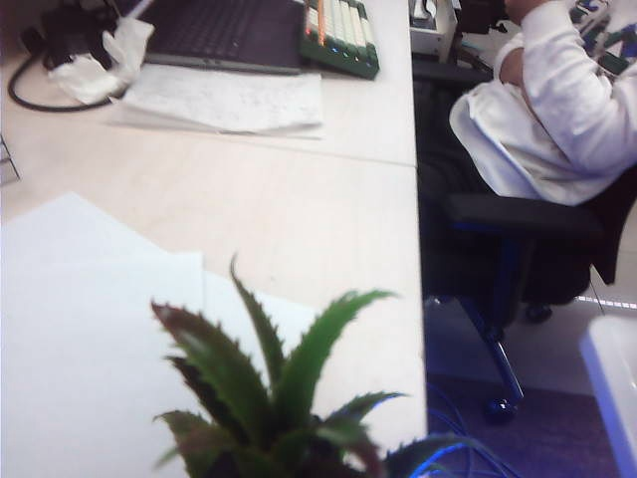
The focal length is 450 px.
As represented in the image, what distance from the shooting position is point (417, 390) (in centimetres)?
34.1

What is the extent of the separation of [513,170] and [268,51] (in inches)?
17.63

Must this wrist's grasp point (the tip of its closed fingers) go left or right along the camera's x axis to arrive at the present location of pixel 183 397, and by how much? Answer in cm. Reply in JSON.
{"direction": "left", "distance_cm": 9.2}

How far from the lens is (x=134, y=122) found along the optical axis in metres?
0.565

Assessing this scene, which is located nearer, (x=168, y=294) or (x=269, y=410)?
(x=269, y=410)

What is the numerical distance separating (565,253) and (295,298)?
0.604 metres

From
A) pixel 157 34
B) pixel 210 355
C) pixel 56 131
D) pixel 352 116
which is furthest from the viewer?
pixel 157 34

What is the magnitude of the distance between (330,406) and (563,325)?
1.230 meters

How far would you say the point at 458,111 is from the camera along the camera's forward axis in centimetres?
88.4

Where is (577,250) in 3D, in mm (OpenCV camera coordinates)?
(439, 18, 795)

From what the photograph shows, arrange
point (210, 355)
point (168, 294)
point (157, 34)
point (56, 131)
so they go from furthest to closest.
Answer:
1. point (157, 34)
2. point (56, 131)
3. point (168, 294)
4. point (210, 355)

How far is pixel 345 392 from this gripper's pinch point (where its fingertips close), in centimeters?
25.2

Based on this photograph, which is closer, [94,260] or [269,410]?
[269,410]

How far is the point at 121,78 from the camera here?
2.027 feet

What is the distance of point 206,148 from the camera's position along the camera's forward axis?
54.4 centimetres

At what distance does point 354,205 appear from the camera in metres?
0.492

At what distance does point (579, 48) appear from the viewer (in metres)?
0.666

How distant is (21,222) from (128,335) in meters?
0.179

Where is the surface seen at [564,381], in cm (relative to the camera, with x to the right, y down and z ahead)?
(62.6, 37.3, 119.7)

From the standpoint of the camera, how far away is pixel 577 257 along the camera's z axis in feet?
2.631

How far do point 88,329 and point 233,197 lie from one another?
194 millimetres

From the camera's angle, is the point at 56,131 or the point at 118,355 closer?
the point at 118,355

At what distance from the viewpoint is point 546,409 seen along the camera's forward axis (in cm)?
113.4

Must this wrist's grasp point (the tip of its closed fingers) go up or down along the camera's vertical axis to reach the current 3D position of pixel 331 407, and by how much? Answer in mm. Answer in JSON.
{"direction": "down", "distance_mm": 83}

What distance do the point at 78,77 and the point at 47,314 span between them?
378mm

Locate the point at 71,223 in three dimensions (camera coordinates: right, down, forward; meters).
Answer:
(-0.244, -0.016, 0.432)

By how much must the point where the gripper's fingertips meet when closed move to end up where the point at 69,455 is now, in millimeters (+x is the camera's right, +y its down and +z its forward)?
(-154, 98, 191)
